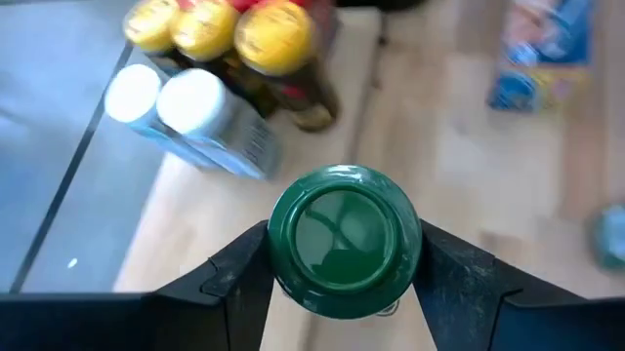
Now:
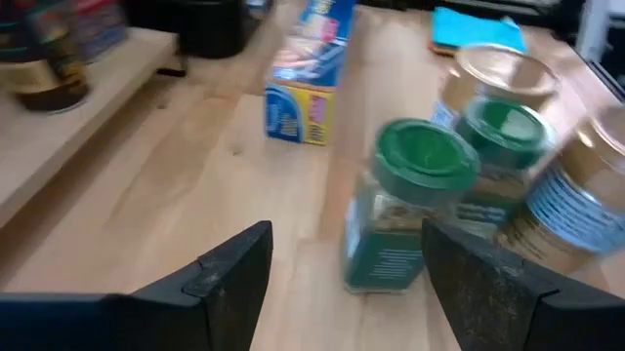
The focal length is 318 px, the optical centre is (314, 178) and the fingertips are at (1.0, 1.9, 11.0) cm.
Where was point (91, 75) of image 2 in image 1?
[336, 92]
